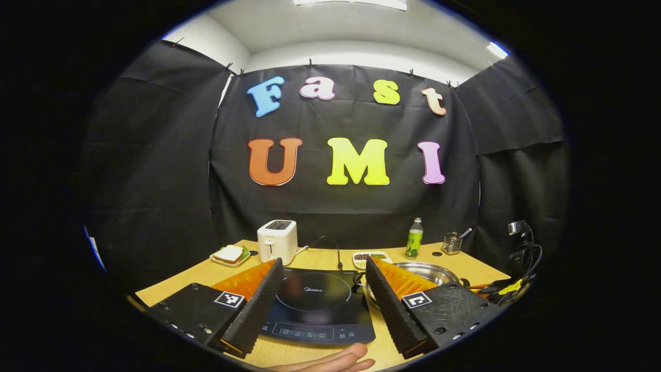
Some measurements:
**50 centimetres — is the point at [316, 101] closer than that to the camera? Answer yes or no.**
no

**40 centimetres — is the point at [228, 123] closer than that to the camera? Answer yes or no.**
no

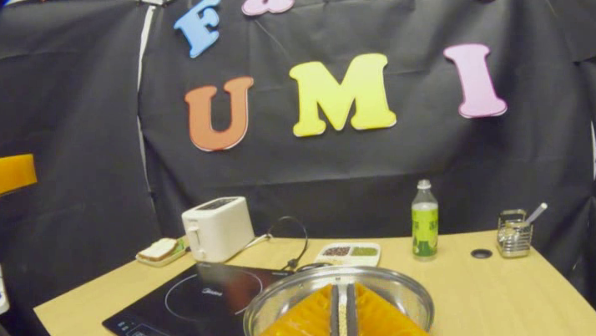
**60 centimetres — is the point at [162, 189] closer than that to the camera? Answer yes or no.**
no

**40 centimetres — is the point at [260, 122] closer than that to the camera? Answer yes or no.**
no

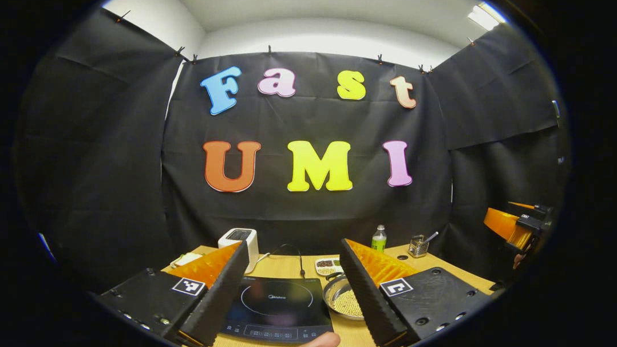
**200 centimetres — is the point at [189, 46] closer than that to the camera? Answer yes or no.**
yes

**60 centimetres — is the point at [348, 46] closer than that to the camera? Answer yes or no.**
no

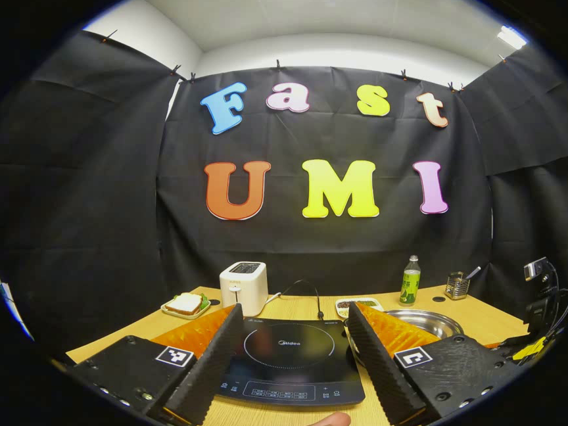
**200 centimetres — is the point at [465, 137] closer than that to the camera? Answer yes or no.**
yes

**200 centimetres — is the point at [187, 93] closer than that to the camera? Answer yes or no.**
yes

